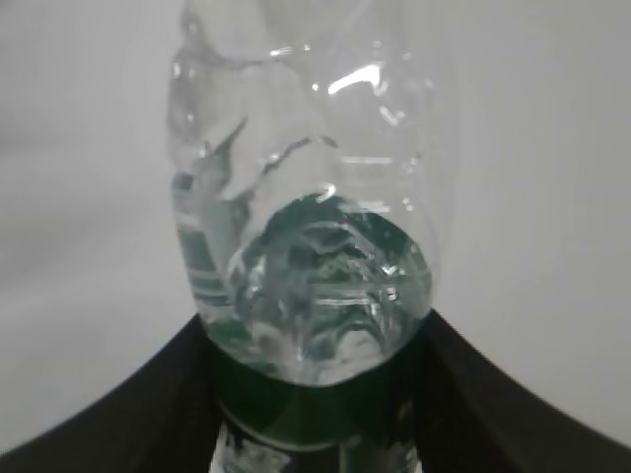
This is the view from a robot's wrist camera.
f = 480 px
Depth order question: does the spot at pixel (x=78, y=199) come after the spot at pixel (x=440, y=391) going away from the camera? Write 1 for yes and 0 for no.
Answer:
1
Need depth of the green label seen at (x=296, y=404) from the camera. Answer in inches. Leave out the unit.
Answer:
3.4
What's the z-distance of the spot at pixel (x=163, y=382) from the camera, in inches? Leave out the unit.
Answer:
3.3
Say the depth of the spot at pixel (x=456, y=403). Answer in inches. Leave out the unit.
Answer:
3.2
